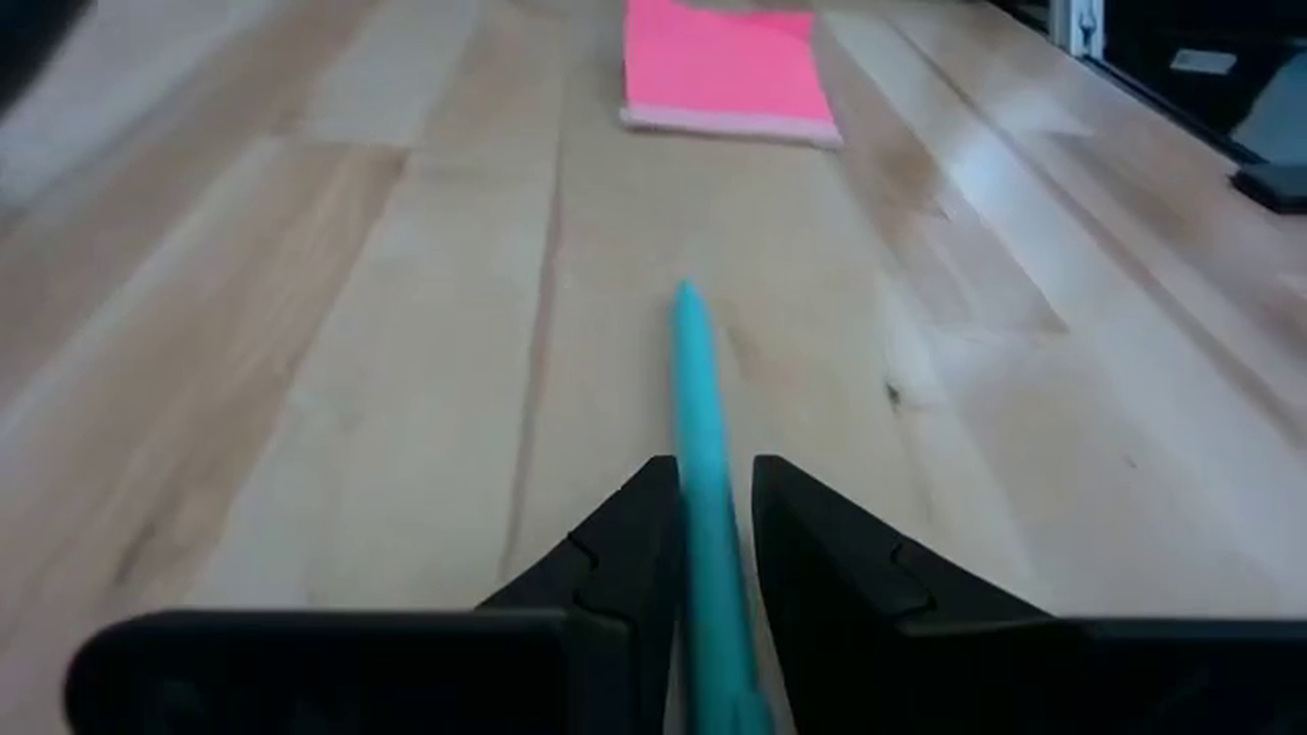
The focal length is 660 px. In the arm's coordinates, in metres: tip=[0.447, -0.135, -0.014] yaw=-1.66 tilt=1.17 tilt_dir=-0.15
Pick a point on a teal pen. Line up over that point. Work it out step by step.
Teal pen: at (697, 419)
Going straight down, the gripper lands at: (719, 489)
Gap right in the picture: about -0.008 m
Gap up in the picture: about -0.003 m
Picture right, in the arm's axes = (cos(yaw), sin(yaw)) = (cos(-1.66), sin(-1.66)) = (-0.089, -0.996)
Picture up, in the arm's axes = (-sin(yaw), cos(yaw)) = (0.996, -0.089)
Move = gap right * picture right + gap up * picture up = -0.008 * (-0.089, -0.996) + (-0.003) * (0.996, -0.089) = (-0.002, 0.008) m
Target = tip + move = (0.447, -0.135) + (-0.002, 0.008) = (0.445, -0.127) m
Length of the move = sqrt((-0.002)^2 + 0.008^2) = 0.008 m
Already lined up (within 0.02 m)? 0.008 < 0.02, so yes
